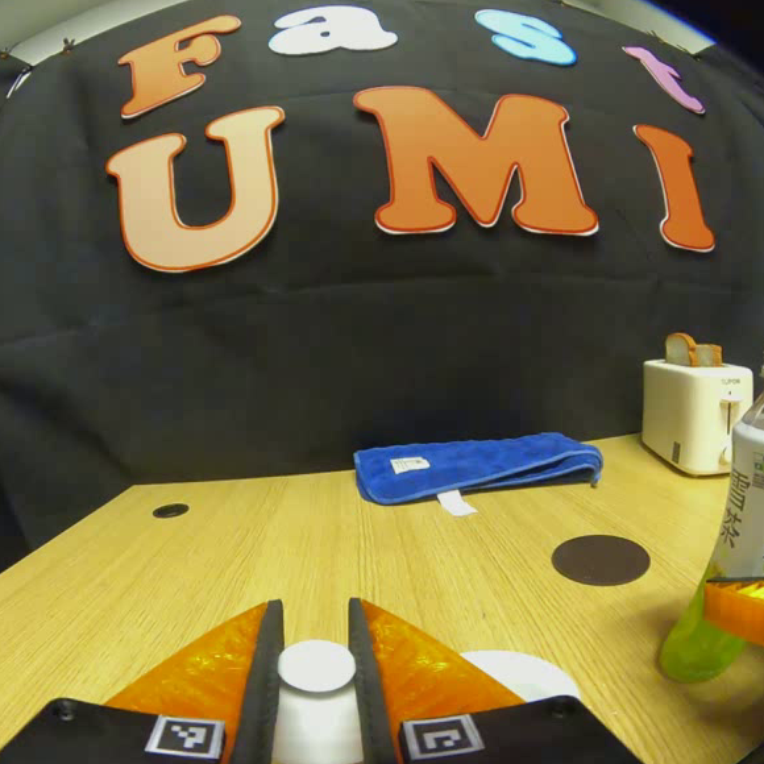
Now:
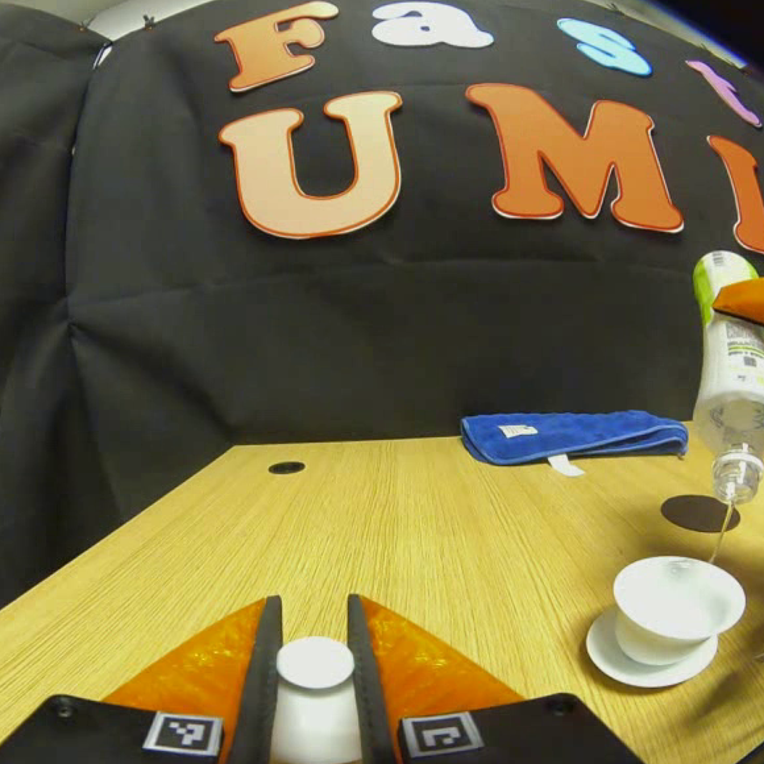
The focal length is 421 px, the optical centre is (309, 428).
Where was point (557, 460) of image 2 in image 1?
[448, 497]
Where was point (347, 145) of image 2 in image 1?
[225, 168]
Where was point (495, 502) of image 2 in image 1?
[363, 551]
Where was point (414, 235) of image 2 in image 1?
[295, 260]
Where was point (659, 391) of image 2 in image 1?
[572, 411]
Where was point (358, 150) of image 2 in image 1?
[236, 173]
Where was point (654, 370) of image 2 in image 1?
[565, 389]
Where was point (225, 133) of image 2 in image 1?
[112, 163]
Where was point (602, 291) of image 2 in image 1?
[505, 307]
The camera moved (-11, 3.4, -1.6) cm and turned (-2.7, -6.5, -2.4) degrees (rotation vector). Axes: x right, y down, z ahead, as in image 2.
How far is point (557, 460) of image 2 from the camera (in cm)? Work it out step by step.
Same point in image 1: (448, 497)
Lens distortion: too large to triangulate
Estimated depth: about 51.4 cm
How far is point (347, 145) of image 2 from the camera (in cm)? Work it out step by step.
Same point in image 1: (225, 168)
Lens distortion: too large to triangulate
Estimated depth: about 54.9 cm
